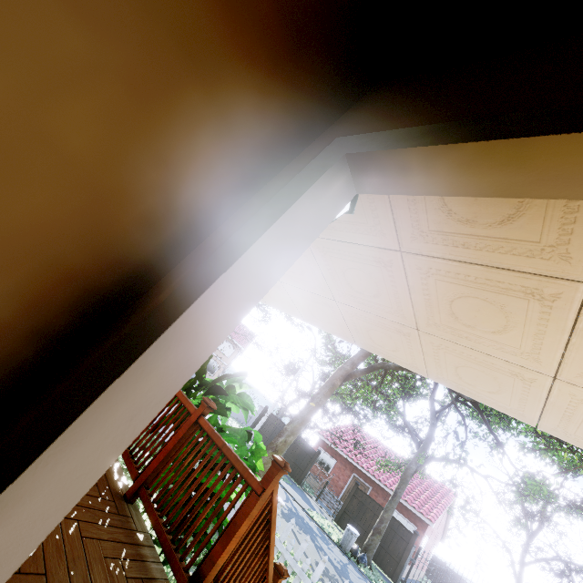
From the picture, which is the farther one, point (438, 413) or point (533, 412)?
point (438, 413)

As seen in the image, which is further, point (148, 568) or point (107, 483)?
point (107, 483)

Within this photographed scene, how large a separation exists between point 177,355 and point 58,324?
0.33 metres

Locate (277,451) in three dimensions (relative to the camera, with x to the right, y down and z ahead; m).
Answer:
(-0.44, 5.02, 9.15)

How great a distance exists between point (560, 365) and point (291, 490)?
18446 millimetres

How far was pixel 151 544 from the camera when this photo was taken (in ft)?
7.95

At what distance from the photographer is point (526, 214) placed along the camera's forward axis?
1399mm

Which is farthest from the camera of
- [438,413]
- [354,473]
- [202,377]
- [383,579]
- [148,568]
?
[354,473]

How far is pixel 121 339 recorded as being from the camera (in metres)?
0.76

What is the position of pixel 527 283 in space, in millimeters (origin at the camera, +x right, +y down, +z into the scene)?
(1351, -44, 1666)

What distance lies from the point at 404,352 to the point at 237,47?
3.14 meters

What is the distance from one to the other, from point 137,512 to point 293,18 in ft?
12.0

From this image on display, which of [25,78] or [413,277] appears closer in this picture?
[25,78]

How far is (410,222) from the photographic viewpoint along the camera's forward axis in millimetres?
1882

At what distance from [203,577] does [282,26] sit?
312cm

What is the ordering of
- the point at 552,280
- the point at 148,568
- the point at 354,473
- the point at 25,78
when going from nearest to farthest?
the point at 25,78, the point at 552,280, the point at 148,568, the point at 354,473

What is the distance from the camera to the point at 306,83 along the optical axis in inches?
42.6

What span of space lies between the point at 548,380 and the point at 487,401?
904 mm

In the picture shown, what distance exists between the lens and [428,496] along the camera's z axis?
22109 millimetres

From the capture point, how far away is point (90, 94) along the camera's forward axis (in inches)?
26.7

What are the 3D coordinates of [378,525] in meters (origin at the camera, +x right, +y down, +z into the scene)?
(4.33, 11.63, 14.51)

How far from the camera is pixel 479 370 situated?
103 inches

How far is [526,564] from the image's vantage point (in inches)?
946
